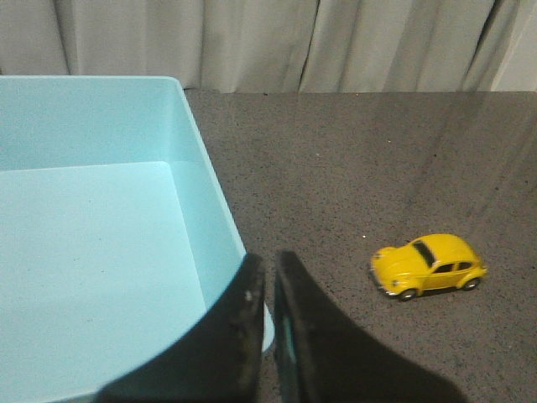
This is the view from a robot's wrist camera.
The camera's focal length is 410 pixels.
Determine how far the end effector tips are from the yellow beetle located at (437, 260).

around 28.5 cm

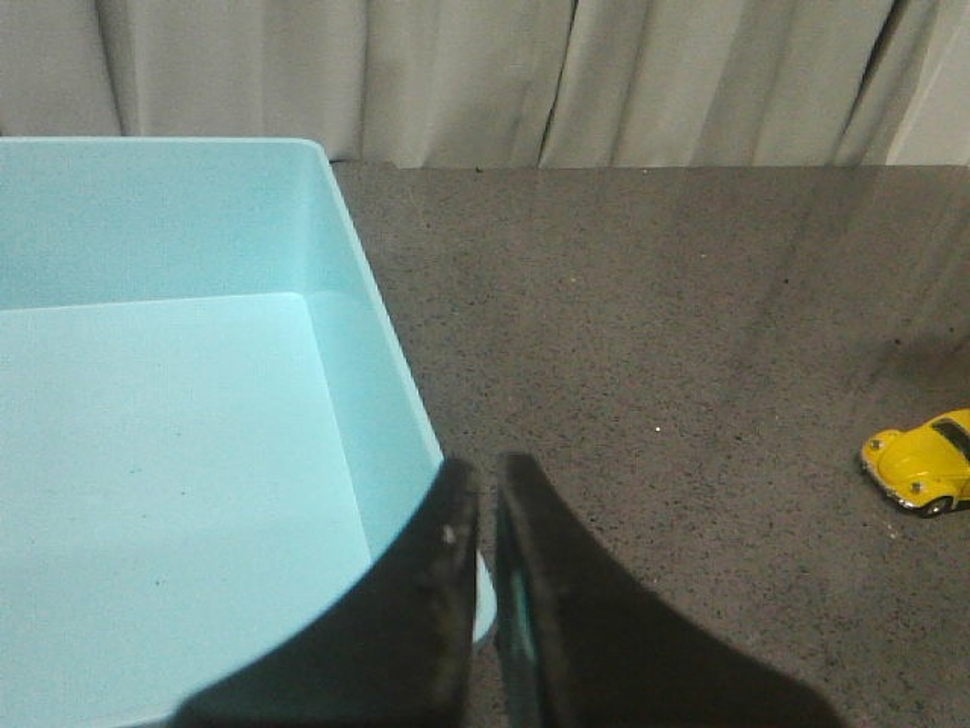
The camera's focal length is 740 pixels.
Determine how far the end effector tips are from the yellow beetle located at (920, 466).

around 37.0 cm

